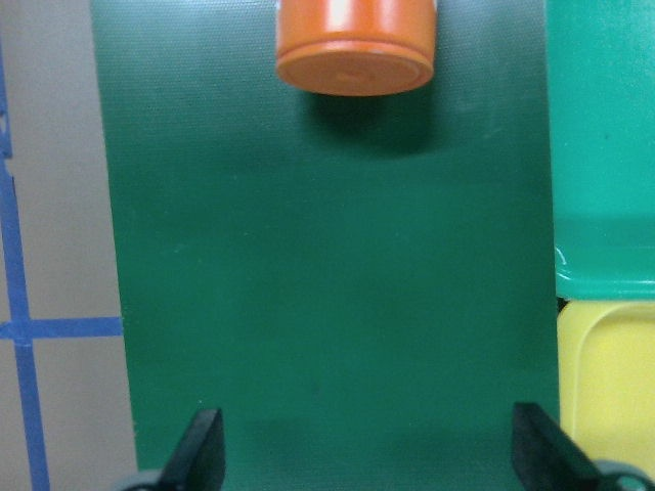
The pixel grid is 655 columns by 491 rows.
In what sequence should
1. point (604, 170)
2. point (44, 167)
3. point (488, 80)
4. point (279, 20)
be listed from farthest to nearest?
point (44, 167) > point (604, 170) > point (488, 80) > point (279, 20)

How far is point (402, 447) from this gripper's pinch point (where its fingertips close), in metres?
0.019

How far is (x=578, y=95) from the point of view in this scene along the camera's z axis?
0.214 meters

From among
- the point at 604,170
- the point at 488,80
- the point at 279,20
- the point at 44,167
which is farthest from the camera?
the point at 44,167

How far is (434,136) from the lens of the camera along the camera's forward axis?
15.7 cm

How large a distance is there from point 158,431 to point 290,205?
0.093m

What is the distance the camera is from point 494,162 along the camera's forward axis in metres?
0.156

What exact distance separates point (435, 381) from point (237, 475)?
0.254 ft

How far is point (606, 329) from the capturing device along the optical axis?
0.739 ft

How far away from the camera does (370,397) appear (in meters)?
0.165

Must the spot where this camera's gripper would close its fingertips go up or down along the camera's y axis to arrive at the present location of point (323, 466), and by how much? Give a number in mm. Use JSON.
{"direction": "down", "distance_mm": 20}

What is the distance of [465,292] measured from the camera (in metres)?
0.160

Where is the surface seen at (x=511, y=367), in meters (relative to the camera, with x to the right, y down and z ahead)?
(0.061, 0.041, 0.161)

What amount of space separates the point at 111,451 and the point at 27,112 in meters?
0.179

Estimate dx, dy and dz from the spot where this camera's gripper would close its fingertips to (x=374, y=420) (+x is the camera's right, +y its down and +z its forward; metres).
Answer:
(0.004, 0.003, 0.005)

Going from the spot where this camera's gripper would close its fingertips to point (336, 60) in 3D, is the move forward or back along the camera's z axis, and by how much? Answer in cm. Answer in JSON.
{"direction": "back", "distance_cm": 3.3}

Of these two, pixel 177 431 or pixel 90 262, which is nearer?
pixel 177 431

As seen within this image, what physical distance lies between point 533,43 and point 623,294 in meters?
0.109

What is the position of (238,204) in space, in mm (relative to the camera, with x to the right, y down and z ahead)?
(-31, -14, 161)

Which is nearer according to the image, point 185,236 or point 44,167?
point 185,236

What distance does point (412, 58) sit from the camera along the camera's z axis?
127 mm

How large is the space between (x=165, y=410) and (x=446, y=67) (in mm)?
151

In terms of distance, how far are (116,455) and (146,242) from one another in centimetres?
14.8

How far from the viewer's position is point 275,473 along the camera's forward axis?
0.552 ft

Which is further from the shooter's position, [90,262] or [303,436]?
[90,262]

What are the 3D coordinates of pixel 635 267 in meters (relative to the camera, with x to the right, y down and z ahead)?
(0.128, 0.009, 0.200)

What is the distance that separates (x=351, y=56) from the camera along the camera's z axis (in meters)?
0.124
